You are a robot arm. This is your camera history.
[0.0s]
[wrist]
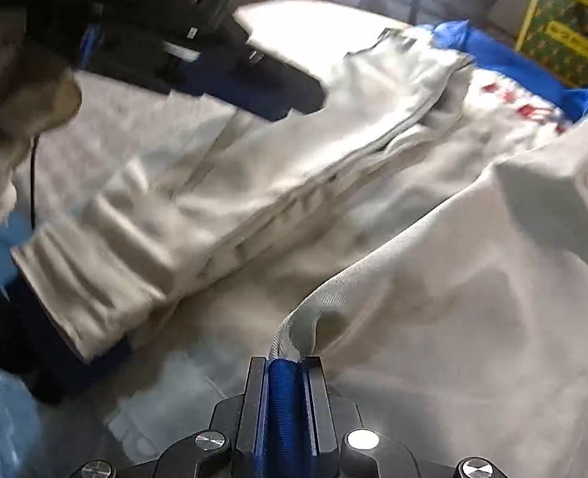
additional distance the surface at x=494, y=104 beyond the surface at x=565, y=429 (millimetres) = 258
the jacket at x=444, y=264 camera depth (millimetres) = 146
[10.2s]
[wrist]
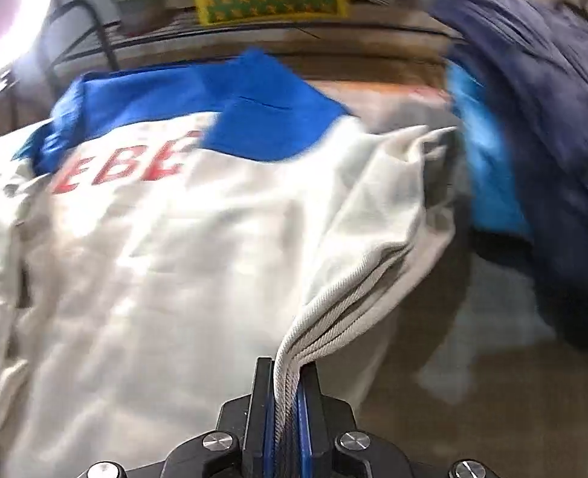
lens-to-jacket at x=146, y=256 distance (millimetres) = 234
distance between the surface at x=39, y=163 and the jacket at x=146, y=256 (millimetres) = 204
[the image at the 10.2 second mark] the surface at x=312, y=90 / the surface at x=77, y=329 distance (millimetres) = 266
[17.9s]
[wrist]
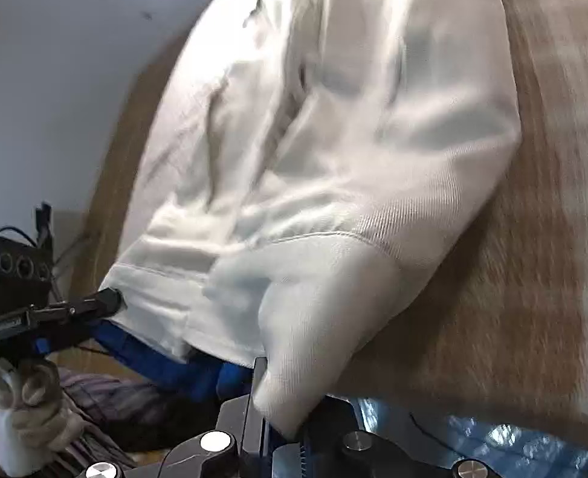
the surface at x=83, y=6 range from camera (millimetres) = 1702
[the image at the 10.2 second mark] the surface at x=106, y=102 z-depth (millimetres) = 363
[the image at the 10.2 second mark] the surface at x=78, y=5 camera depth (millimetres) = 807
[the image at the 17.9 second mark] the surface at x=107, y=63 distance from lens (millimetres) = 2110
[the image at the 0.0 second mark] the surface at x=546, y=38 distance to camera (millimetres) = 726
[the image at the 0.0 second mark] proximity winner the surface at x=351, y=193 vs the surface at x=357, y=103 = surface at x=351, y=193
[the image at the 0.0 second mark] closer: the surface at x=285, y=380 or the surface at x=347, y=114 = surface at x=285, y=380
